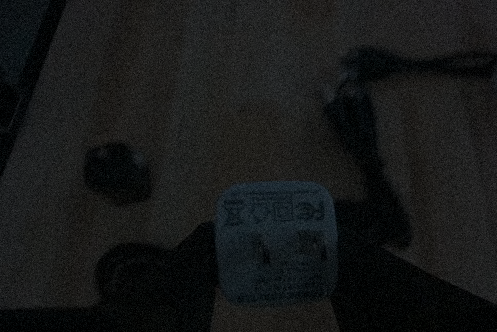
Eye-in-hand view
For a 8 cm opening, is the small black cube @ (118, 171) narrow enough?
yes
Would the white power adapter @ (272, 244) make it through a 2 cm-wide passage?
no
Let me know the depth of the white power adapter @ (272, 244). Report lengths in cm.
approximately 8.6 cm
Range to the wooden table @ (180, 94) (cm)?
approximately 27.9 cm
